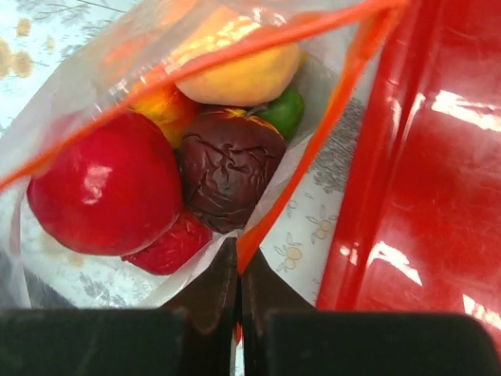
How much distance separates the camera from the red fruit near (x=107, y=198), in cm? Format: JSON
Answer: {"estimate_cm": 16.1}
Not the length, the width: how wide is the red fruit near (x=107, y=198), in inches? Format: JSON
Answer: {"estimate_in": 2.7}
